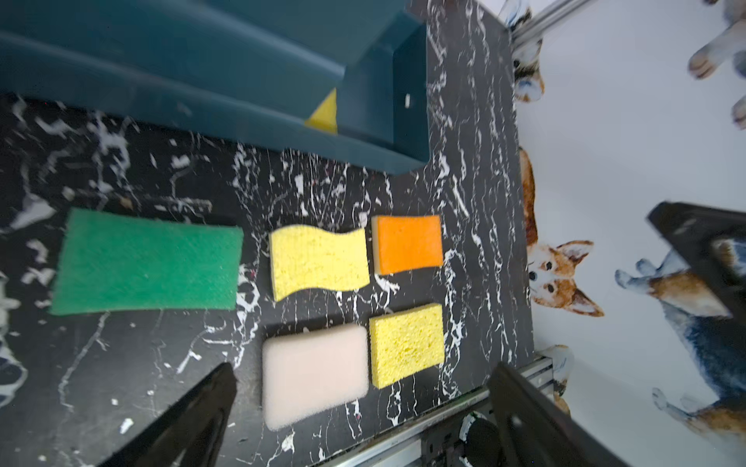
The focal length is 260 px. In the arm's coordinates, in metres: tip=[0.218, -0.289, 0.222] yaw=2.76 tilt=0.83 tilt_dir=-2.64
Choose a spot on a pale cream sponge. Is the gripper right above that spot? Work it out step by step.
Pale cream sponge: pixel (314, 365)
Where the gripper would land: (248, 307)
Offset right in the picture ~ 0.061 m
Offset up in the picture ~ -0.056 m
Picture right, in the arm's axes = (cos(yaw), sin(yaw)) = (cos(2.76), sin(2.76)) = (-0.928, 0.372)
Picture up, in the arm's axes = (-sin(yaw), cos(yaw)) = (-0.372, -0.928)
Move = offset right * picture right + offset up * picture up = 0.061 * (-0.928, 0.372) + (-0.056) * (-0.372, -0.928) = (-0.036, 0.075) m
New position = tip + move = (0.218, -0.289) + (-0.036, 0.075) = (0.182, -0.214) m
Distance to move = sqrt((-0.036)**2 + 0.075**2) = 0.083 m
Lined up (within 0.02 m)? 0.083 >= 0.02, so no
